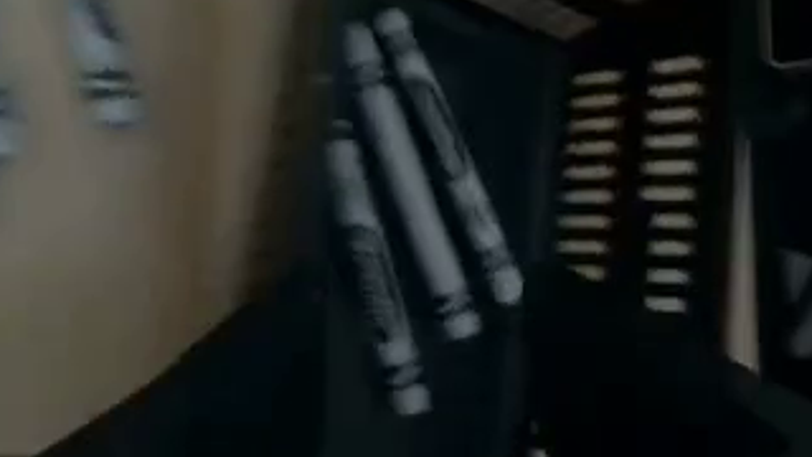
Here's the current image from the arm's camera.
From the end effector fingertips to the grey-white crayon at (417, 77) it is 110 millimeters.
